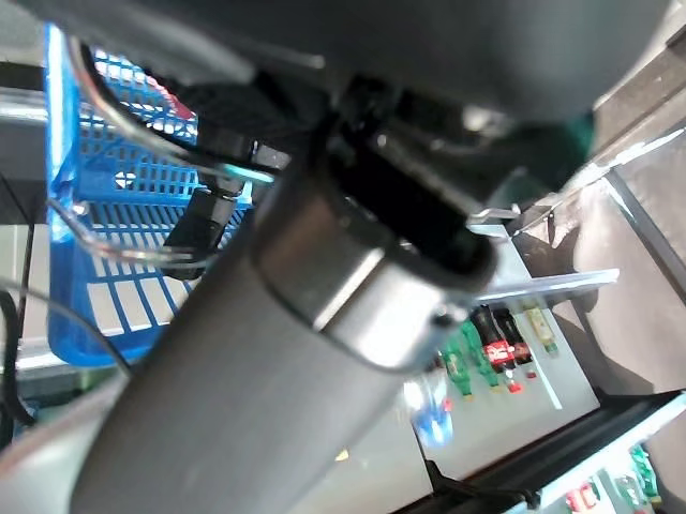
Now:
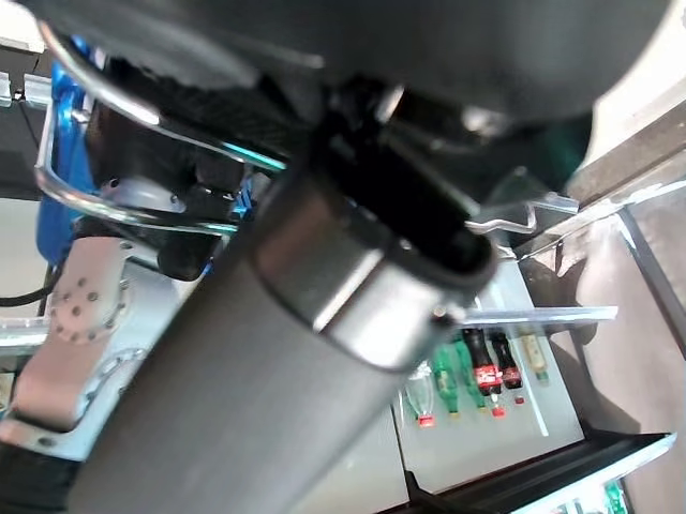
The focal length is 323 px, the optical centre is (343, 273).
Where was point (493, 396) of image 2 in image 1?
[507, 372]
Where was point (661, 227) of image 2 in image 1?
[651, 184]
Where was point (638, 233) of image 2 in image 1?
[628, 194]
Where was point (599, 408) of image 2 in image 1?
[610, 373]
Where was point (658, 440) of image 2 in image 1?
[674, 398]
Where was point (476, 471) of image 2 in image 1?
[497, 452]
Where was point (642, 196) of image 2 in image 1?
[628, 156]
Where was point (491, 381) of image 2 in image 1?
[503, 357]
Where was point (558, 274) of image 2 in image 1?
[553, 245]
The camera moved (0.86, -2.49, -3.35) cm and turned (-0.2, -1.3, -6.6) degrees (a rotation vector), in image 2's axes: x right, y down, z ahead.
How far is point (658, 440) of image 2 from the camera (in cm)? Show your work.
Same point in image 1: (674, 398)
Lens distortion: too large to triangulate
Depth by eye ~ 94.7 cm
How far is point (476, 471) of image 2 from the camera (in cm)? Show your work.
Same point in image 1: (497, 452)
Lens distortion: small
Without the rotation = (497, 452) rotated by (0.2, 1.3, 6.6) degrees = (484, 469)
Disparity in x = 484 - 476 = 8 px, too small to triangulate
Depth by eye ~ 97.6 cm
